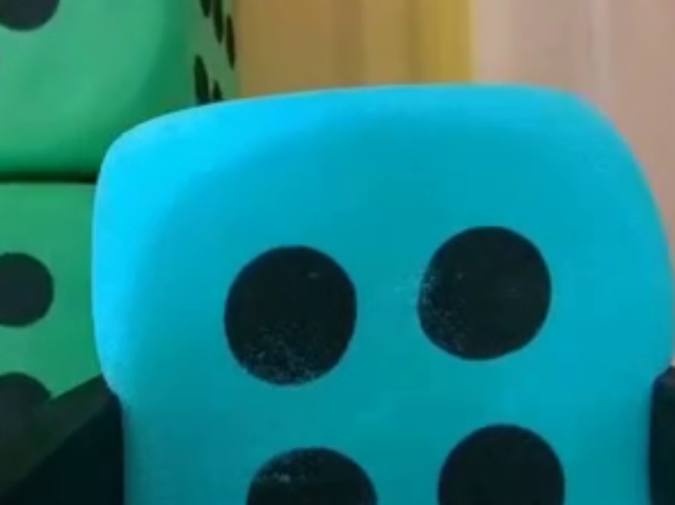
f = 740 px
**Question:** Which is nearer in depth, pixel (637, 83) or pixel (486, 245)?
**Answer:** Pixel (486, 245).

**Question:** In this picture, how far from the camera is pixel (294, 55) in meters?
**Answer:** 0.261 meters.

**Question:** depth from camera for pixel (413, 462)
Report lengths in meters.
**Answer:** 0.092 meters.

